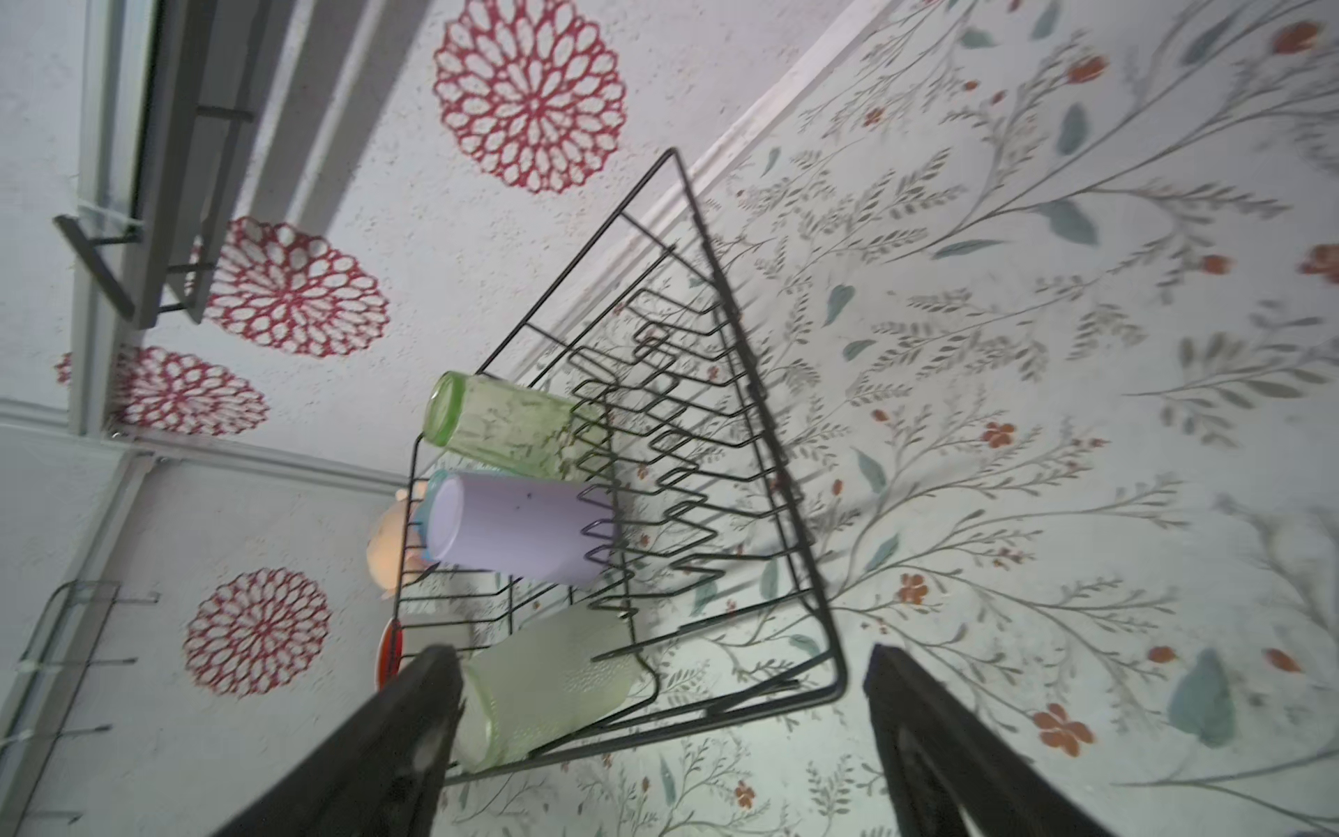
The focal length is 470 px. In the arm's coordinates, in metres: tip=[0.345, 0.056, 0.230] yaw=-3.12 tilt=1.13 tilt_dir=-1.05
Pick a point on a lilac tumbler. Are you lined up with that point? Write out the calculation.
Lilac tumbler: at (509, 524)
Spot straight below the gripper: (973, 656)
Error right in the image ≈ -0.253 m
Error up in the image ≈ 0.084 m
Image right, in the arm's axes = (cos(yaw), sin(yaw)) = (cos(-3.12), sin(-3.12)) = (-1.000, -0.022)
Image up, in the arm's axes = (-sin(yaw), cos(yaw)) = (0.022, -1.000)
Move = error right × image right + error up × image up = -0.253 × (-1.000, -0.022) + 0.084 × (0.022, -1.000) = (0.255, -0.078) m
Target = tip + move = (0.345, 0.056) + (0.255, -0.078) = (0.600, -0.022) m
Distance to move = √(0.255² + (-0.078)²) = 0.267 m
Lined up (within 0.02 m)? 0.267 ≥ 0.02, so no
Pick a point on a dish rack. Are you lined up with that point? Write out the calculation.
Dish rack: at (708, 579)
Spot straight below the gripper: (973, 656)
Error right in the image ≈ -0.147 m
Error up in the image ≈ 0.045 m
Image right, in the arm's axes = (cos(yaw), sin(yaw)) = (cos(-3.12), sin(-3.12)) = (-1.000, -0.022)
Image up, in the arm's axes = (-sin(yaw), cos(yaw)) = (0.022, -1.000)
Move = error right × image right + error up × image up = -0.147 × (-1.000, -0.022) + 0.045 × (0.022, -1.000) = (0.148, -0.042) m
Target = tip + move = (0.345, 0.056) + (0.148, -0.042) = (0.493, 0.014) m
Distance to move = √(0.148² + (-0.042)²) = 0.154 m
Lined up (within 0.02 m)? 0.154 ≥ 0.02, so no
